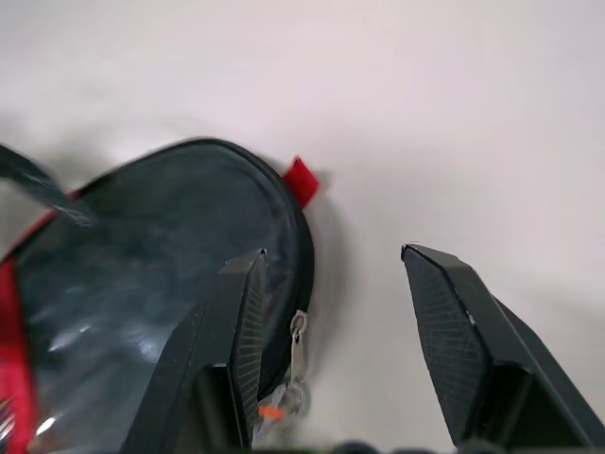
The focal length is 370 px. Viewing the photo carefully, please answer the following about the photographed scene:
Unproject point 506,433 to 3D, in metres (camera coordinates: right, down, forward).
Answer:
(0.037, 0.037, 0.065)

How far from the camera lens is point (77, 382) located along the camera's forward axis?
18.0 cm

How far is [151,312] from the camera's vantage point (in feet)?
0.611

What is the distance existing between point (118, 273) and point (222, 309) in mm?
155

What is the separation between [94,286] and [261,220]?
100mm

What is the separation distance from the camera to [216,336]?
67mm

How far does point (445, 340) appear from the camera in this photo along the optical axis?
0.251ft

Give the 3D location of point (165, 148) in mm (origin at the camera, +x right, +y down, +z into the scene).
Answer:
(-85, -51, 240)

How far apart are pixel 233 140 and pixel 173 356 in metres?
0.202

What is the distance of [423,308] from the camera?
92 mm

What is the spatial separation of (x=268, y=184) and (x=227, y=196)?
0.96 inches

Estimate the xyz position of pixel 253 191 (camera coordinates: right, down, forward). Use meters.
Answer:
(-0.023, -0.019, 0.201)

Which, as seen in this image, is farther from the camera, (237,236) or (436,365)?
(237,236)

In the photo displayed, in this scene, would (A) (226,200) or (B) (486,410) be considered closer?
(B) (486,410)

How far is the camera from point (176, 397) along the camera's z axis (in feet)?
0.188

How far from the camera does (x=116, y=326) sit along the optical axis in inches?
7.40

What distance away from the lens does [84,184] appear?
0.261m

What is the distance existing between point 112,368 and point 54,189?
104 mm

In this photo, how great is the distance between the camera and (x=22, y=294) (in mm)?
213

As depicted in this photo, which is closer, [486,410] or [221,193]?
[486,410]

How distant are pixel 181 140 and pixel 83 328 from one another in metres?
0.124
